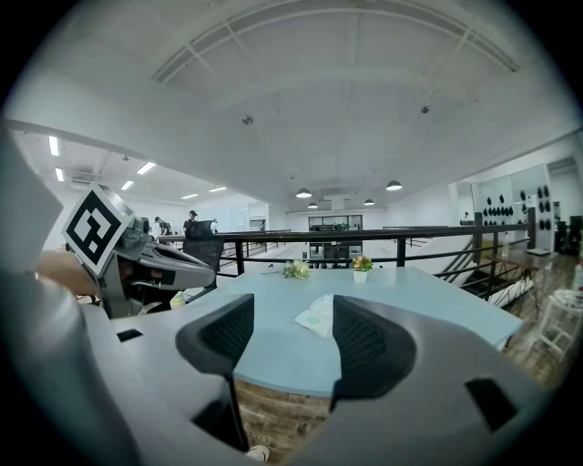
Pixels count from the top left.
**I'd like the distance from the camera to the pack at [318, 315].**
The picture puts the pack at [318, 315] at a depth of 0.35 m.

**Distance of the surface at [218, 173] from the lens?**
Along the camera's viewing axis, the surface at [218, 173] is 2.89 m out.

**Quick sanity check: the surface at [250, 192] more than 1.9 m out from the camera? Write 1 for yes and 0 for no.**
1

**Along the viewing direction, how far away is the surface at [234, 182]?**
The depth of the surface at [234, 182] is 3.52 m.

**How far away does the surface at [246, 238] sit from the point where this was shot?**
The distance between the lens and the surface at [246, 238] is 1.17 m.

